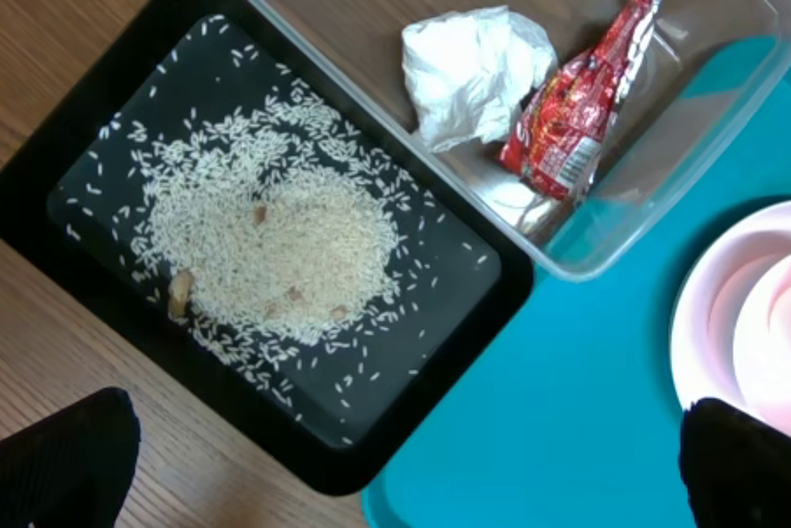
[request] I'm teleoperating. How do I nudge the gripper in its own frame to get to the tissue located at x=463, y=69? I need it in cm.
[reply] right by 2.8, then up by 0.8, then forward by 24.6
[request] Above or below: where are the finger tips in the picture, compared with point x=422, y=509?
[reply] above
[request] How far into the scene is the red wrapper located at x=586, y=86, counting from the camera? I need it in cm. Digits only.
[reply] 31.7
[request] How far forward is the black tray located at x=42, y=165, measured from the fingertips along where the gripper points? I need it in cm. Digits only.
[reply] 23.8
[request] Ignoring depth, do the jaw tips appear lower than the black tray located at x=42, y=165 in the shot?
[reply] yes
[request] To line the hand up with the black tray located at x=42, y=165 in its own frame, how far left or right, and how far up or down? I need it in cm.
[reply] left by 21.6, then down by 4.5
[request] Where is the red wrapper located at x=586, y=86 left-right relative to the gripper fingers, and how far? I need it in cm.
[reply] right by 9.6
